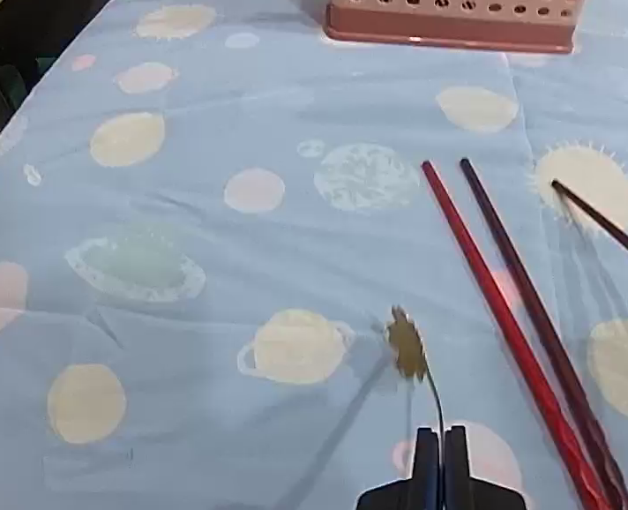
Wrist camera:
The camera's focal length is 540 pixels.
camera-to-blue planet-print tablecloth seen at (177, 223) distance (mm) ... 248
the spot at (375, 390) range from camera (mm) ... 196
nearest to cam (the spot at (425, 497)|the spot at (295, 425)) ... spot at (425, 497)
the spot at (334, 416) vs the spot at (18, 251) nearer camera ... spot at (334, 416)
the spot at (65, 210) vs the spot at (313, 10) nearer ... spot at (65, 210)
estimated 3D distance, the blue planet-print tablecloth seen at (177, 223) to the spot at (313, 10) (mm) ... 222
